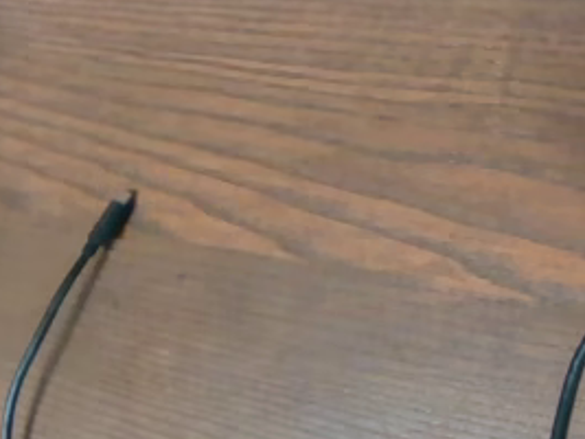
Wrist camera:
- From this vantage point, how far off is the point at 421,328? No need to be exact.
- I'd estimate 0.28 metres.
- From this vantage point, how far off is the point at 452,321? No need to be exact.
- I'd estimate 0.27 metres.
- From this vantage point, how far off is the point at 406,75? No need to be exact.
- I'd estimate 0.31 metres.
- From this vantage point, how far off is the point at 432,91? No need to be exact.
- I'd estimate 0.30 metres.
- From this vantage point, how far off is the point at 20,214? No need to be exact.
- I'd estimate 0.39 metres.
- From this vantage point, how far off is the point at 244,398? No need to be exact.
- I'd estimate 0.31 metres.
- How far back from the lens is the point at 432,3? No need to be exact.
- It's about 0.32 metres away.
